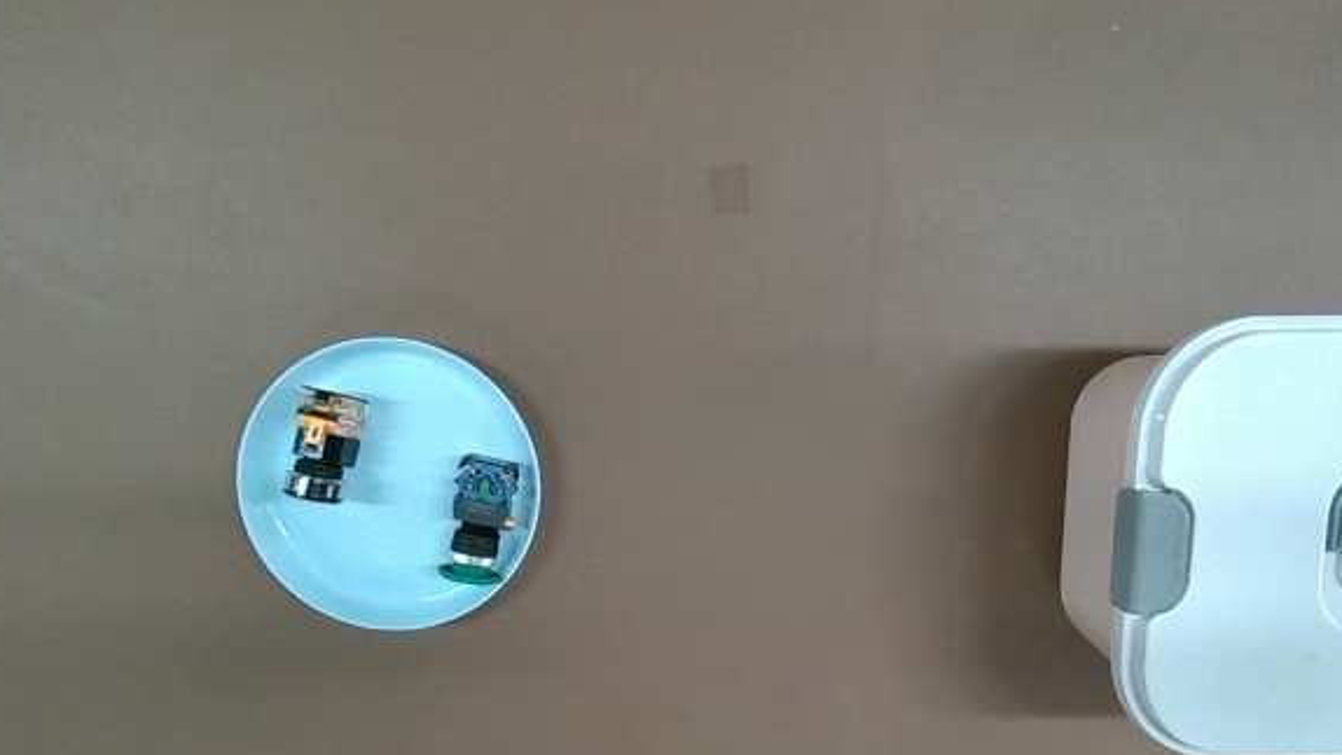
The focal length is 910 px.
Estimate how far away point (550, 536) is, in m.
0.592
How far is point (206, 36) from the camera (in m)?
0.529
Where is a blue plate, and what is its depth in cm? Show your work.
Pixel: (358, 559)
Edge pixels: (237, 483), (538, 483)
Apparent size = 538 - 237 = 301 px
Real size ≈ 18.5 cm
Distance = focal length × real size / apparent size = 910 × 18.5 / 301 = 55.9 cm
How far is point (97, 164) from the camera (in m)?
0.536
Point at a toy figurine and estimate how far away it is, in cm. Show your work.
Pixel: (328, 438)
Edge pixels: (315, 501), (335, 393)
Apparent size = √((335 - 315)² + (501 - 393)²) = 110 px
Real size ≈ 6.6 cm
Distance = focal length × real size / apparent size = 910 × 6.6 / 110 = 54.6 cm
